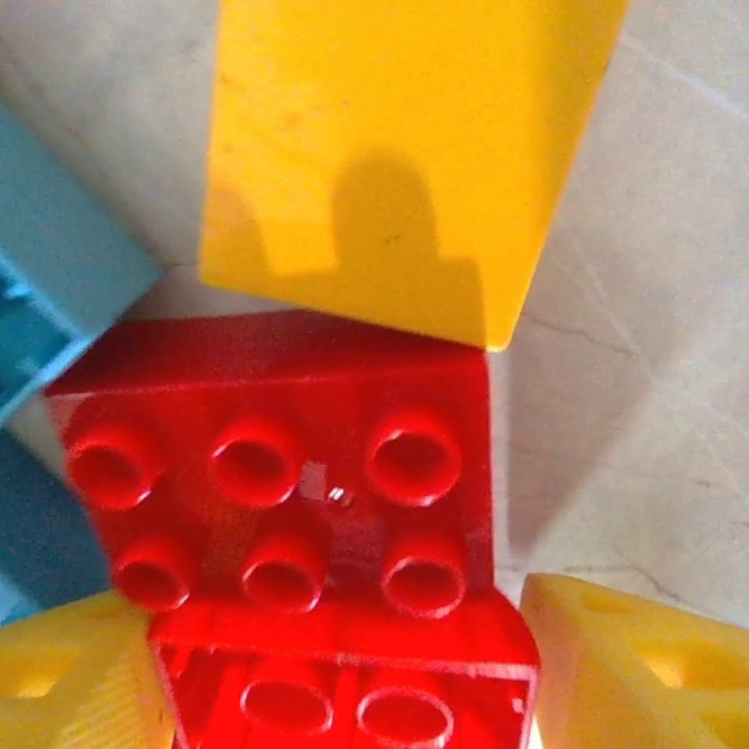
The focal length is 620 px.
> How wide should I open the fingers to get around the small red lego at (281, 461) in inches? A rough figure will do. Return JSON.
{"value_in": 2}
